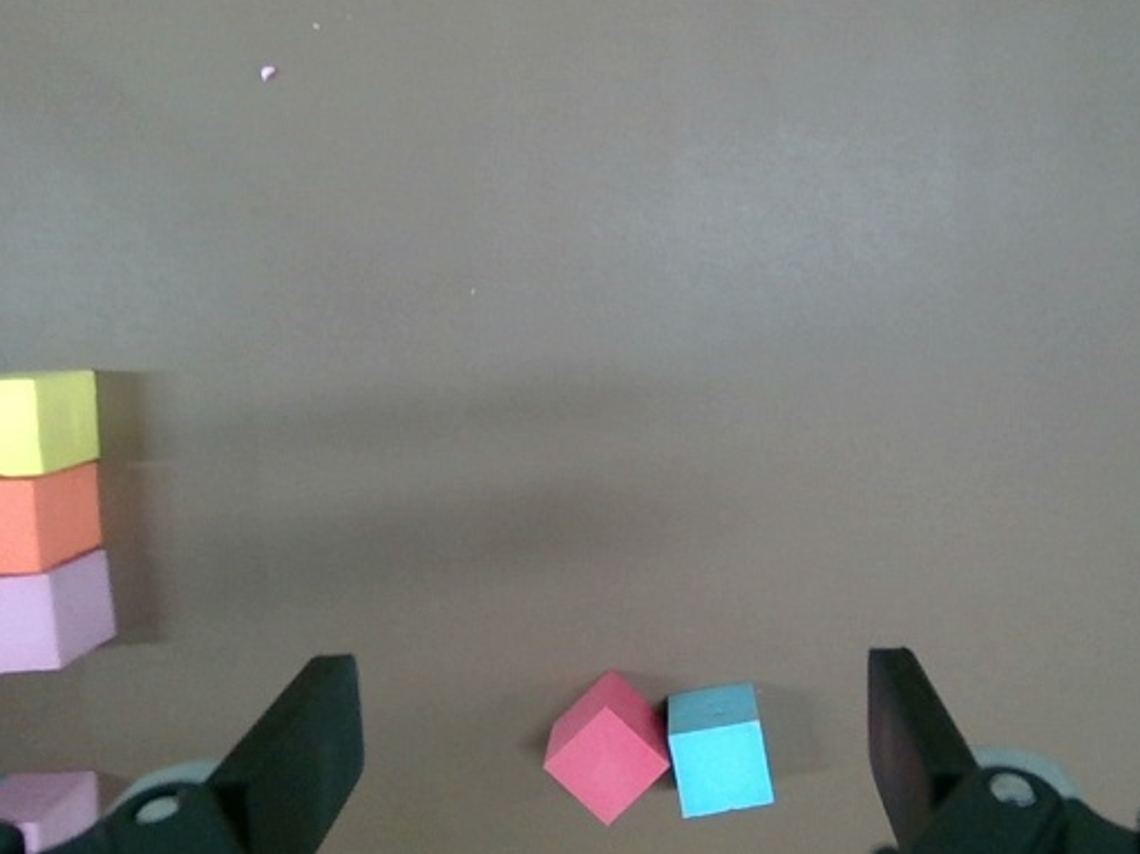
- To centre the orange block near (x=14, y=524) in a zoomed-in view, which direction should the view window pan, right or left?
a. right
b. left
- b. left
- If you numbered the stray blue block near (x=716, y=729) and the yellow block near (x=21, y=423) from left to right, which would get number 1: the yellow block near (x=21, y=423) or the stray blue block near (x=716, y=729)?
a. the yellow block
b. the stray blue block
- a. the yellow block
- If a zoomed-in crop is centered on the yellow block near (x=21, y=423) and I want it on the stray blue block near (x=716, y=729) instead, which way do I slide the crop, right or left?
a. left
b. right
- b. right
